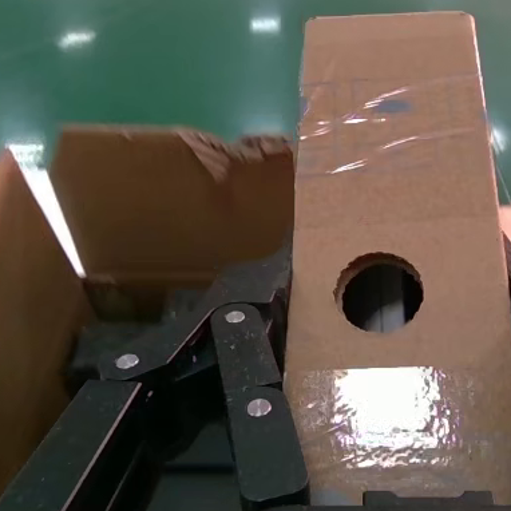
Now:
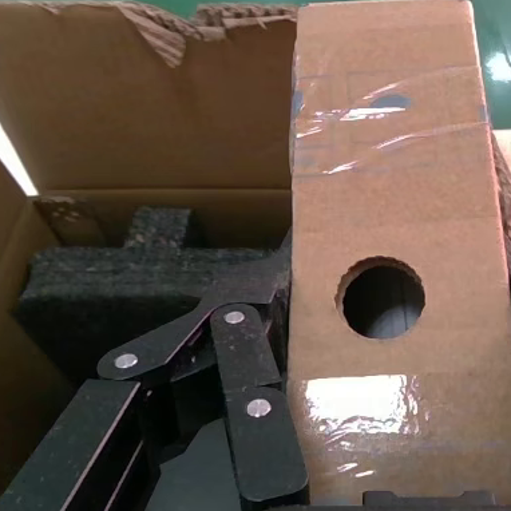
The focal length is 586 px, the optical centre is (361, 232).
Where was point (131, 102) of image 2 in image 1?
[178, 204]
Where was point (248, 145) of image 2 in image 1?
[270, 239]
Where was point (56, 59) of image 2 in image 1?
[122, 170]
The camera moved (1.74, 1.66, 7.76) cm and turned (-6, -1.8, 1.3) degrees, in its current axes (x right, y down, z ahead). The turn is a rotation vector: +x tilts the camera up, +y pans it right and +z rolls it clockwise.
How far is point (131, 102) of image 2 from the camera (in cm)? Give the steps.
Same point in image 1: (178, 204)
Lens distortion: small
With the camera's turn undone = (178, 204) rotated by (6, 1.8, -1.3) degrees = (195, 146)
Parallax in x = 195 - 131 = 64 px
Pixels from centre = 195 - 361 = -166 px
Depth = (focal length * move right - pixels from centre * move ahead) / parallax = (586 * 1.74 - (-166) * 7.76) / 64 = (1019.64 - (-1288.16)) / 64 = 2307.8 / 64 = 36.1 cm
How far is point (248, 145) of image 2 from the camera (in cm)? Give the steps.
Same point in image 1: (270, 239)
Lens distortion: small
With the camera's turn undone = (270, 239) rotated by (6, 1.8, -1.3) degrees = (288, 179)
Parallax in x = 288 - 248 = 40 px
Pixels from centre = 288 - 361 = -73 px
Depth = (focal length * move right - pixels from centre * move ahead) / parallax = (586 * 1.74 - (-73) * 7.76) / 40 = (1019.64 - (-566.48)) / 40 = 1586.12 / 40 = 39.7 cm
